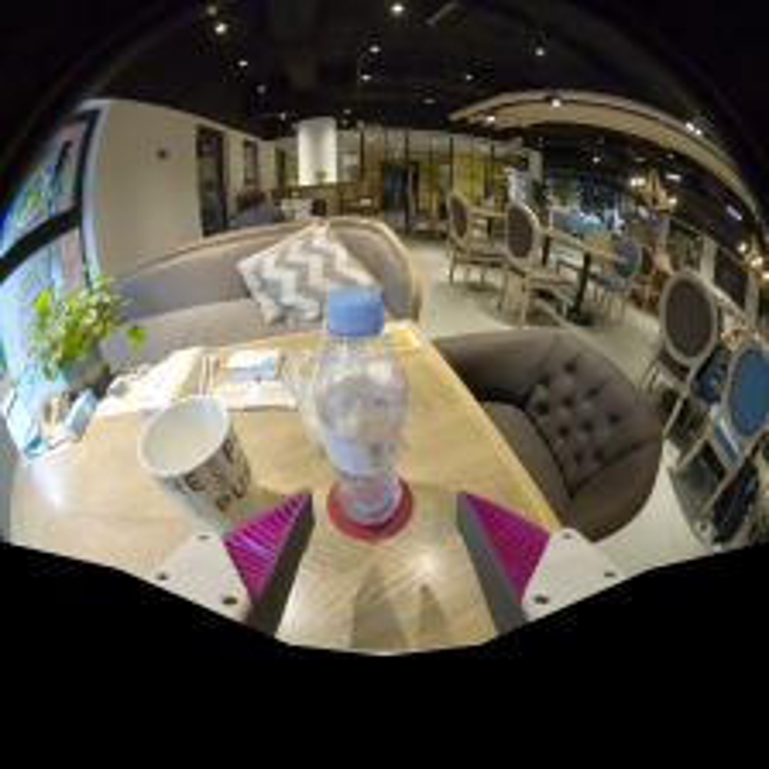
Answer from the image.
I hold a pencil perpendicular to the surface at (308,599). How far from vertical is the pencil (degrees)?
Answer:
0 degrees
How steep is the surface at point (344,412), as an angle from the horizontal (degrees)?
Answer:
75 degrees
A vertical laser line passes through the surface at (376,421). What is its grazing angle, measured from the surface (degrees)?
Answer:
7 degrees
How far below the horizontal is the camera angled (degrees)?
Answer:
38 degrees
